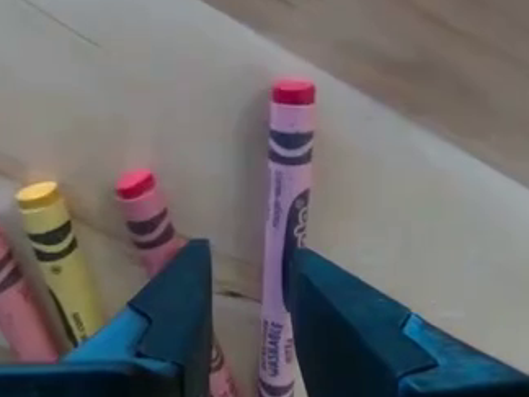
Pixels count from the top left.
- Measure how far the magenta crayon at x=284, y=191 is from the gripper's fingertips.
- ~0.6 inches
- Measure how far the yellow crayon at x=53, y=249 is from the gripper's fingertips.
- ~1.7 inches
